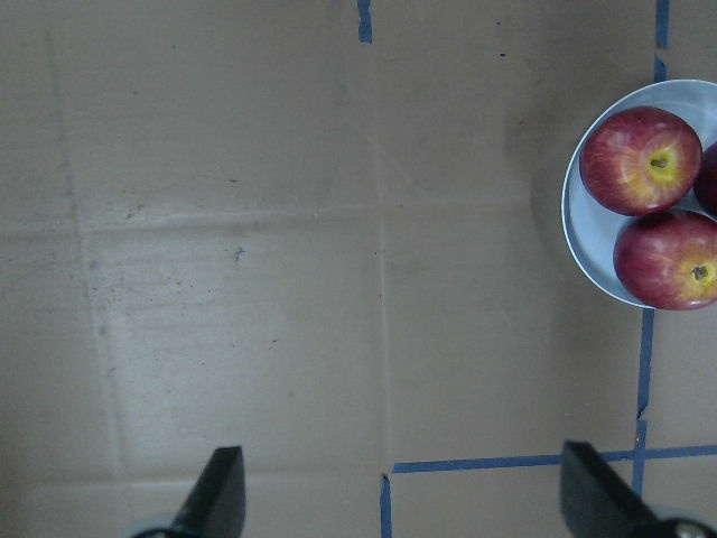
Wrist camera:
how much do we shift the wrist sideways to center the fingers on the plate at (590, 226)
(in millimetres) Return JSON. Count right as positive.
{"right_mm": 177}
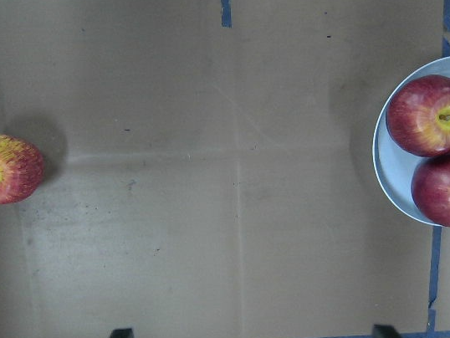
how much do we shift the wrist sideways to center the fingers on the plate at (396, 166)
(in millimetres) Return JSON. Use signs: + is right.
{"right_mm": 180}
